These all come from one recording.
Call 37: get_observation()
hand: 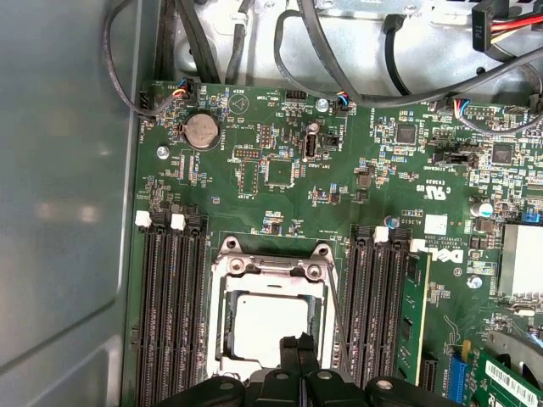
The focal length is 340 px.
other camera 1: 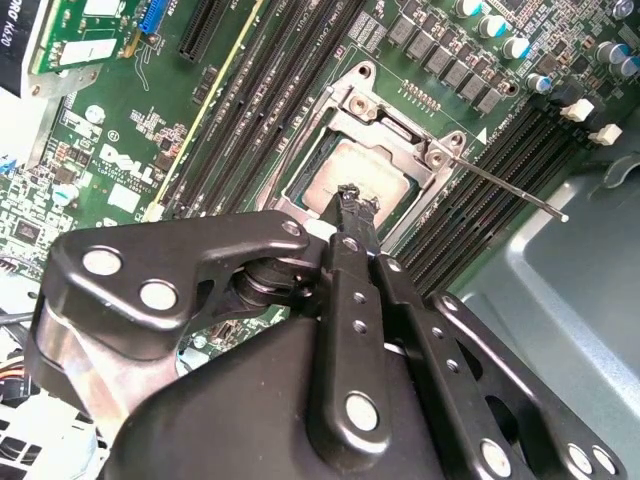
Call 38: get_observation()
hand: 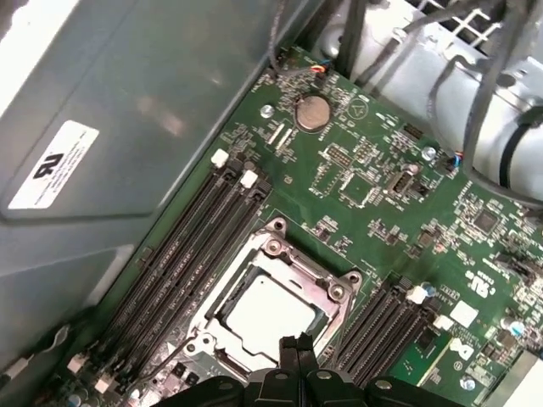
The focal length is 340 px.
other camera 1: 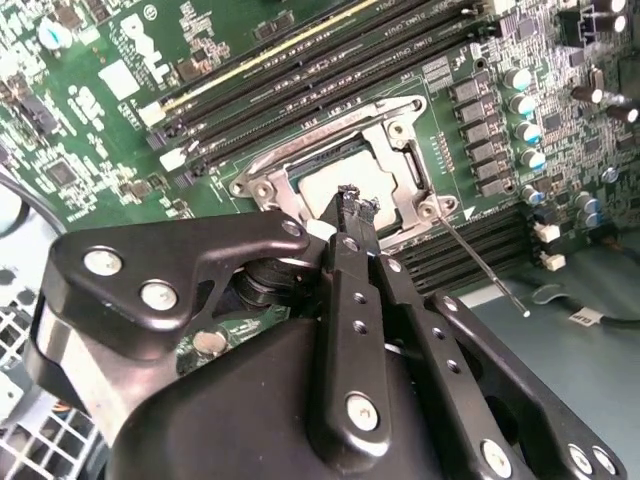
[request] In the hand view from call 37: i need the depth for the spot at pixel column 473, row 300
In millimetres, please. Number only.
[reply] 202
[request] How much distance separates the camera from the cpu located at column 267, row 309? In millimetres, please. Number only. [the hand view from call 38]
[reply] 198
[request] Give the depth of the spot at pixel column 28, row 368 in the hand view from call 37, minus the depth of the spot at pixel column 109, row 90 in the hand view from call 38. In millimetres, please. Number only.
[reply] 33
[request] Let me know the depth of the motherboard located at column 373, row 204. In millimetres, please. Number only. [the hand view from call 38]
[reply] 203
